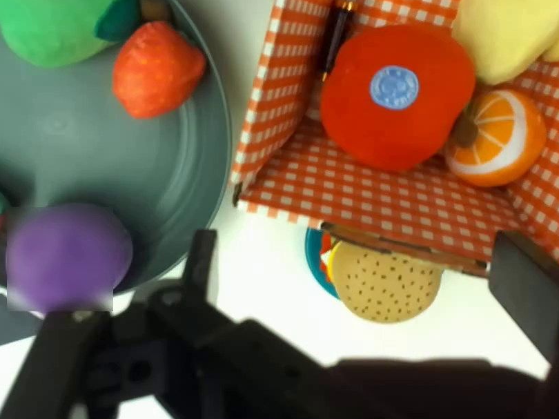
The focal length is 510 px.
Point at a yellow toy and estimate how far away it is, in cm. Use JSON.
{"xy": [536, 8], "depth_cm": 25.0}
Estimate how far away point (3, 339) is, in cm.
41.3
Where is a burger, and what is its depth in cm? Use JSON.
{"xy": [384, 281], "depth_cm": 29.6}
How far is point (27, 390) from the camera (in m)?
0.087
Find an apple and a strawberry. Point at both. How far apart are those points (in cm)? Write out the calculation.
Apple: pixel (398, 97), depth ≈ 25.6 cm
Strawberry: pixel (157, 70), depth ≈ 28.1 cm
Difference in the image plane ≈ 12.8 cm
Depth difference = 28.1 - 25.6 = 2.5 cm
Straight-line distance = √(difference in the image plane² + depth difference²) = √(12.8² + 2.5²) = 13.0 cm
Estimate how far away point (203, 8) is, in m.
0.318
